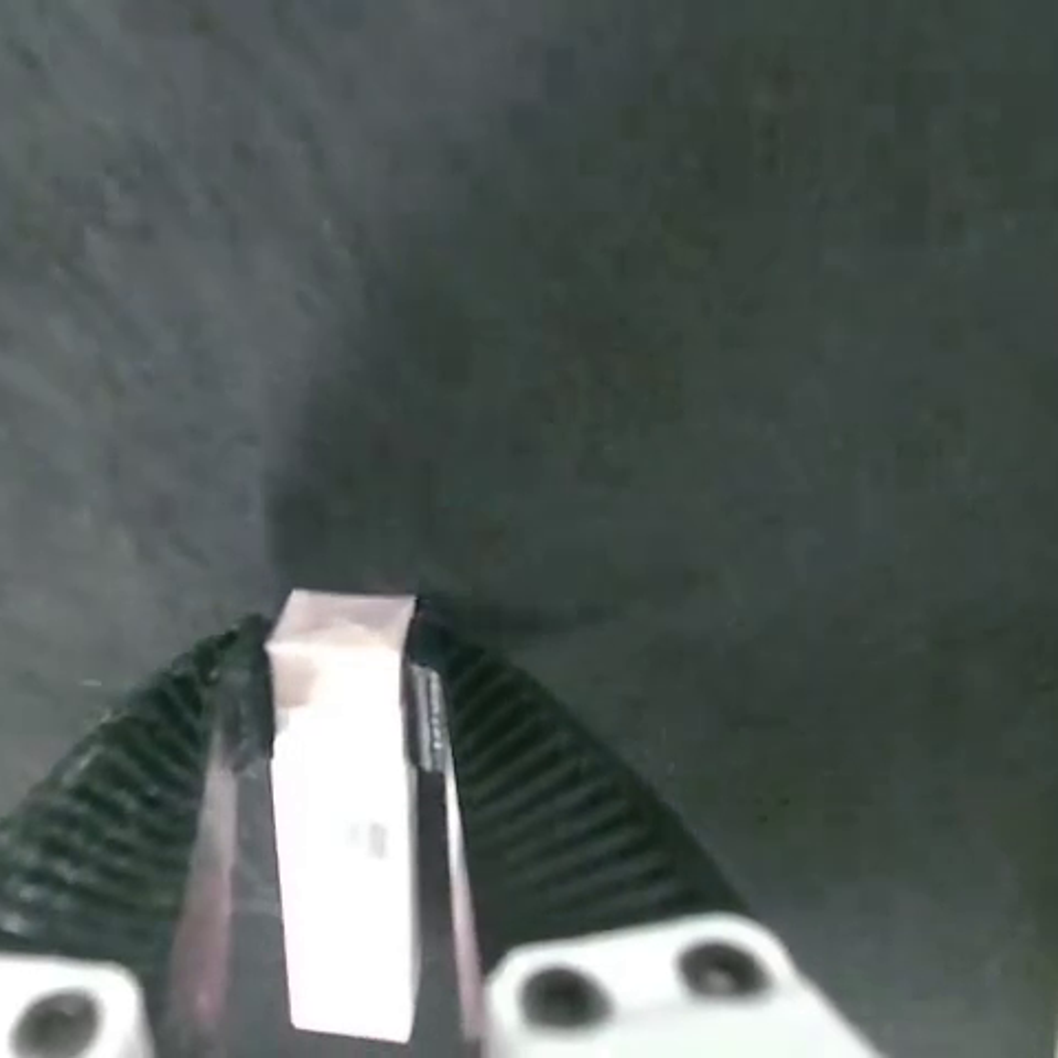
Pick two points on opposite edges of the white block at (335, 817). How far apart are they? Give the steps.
True size ≈ 1.8 cm
Opposite edges: (274, 818), (413, 816)
Size in the image = √((413 − 274)² + (818 − 816)²) = 139 px
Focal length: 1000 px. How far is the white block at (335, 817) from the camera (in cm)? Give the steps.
Distance = focal length × true size ÷ size in the image = 1000 × 1.8 ÷ 139 = 12.9 cm
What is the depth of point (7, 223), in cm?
10.3
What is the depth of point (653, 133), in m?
0.095
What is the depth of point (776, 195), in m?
0.097
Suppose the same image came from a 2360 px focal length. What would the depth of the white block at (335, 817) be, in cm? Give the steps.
Distance = focal length × true size ÷ size in the image = 2360 × 1.8 ÷ 139 = 30.6 cm
